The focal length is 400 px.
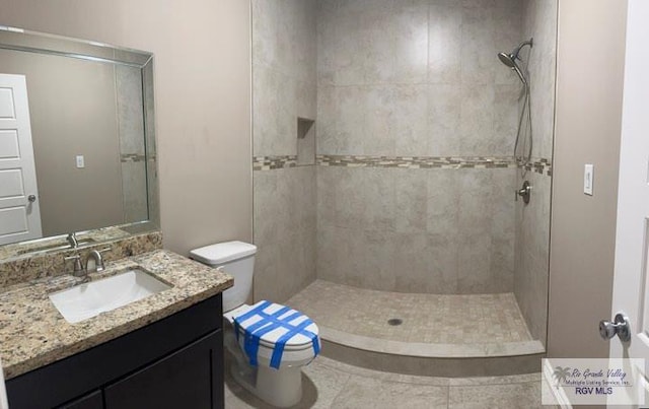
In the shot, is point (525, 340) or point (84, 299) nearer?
point (84, 299)

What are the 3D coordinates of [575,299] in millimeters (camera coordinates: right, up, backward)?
(1164, -442, -1853)

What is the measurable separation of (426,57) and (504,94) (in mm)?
683

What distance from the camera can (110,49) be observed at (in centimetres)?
180

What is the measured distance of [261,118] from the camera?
8.91ft

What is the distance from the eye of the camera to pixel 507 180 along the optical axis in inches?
127

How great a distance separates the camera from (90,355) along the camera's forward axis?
1181 millimetres

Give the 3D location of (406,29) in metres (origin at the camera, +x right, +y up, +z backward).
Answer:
(0.66, 1.42, -3.25)

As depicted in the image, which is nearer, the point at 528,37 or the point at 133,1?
the point at 133,1

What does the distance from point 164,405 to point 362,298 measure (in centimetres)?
214

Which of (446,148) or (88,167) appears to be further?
(446,148)

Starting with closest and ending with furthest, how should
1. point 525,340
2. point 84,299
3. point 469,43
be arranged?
point 84,299
point 525,340
point 469,43

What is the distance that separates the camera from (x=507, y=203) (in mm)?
3264

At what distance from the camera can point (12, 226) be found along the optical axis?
154cm

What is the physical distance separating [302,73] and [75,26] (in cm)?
184

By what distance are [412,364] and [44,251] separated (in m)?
2.01

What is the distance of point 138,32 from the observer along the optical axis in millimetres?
1888

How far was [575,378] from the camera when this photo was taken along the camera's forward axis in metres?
1.90

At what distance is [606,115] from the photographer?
150 centimetres

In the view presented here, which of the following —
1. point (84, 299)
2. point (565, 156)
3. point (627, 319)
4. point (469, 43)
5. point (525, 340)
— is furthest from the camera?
point (469, 43)

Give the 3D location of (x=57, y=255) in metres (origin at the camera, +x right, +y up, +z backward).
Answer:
(-1.09, -0.21, -1.64)

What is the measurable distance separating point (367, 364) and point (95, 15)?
234 centimetres

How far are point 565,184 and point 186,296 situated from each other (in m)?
1.84
